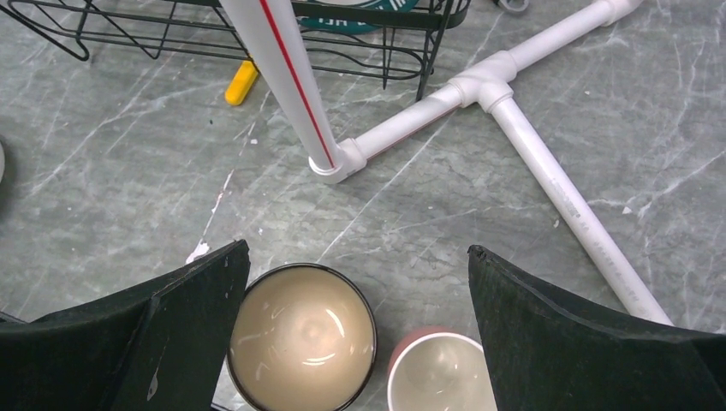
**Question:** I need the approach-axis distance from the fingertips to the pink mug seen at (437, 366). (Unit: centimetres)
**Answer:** Around 2.6 cm to go.

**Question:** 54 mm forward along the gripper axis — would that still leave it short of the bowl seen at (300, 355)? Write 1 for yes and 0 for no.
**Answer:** 0

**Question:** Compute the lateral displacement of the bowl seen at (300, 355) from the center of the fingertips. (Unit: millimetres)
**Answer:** 59 mm left.

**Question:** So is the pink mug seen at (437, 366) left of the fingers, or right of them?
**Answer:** For the pink mug seen at (437, 366), it's right.

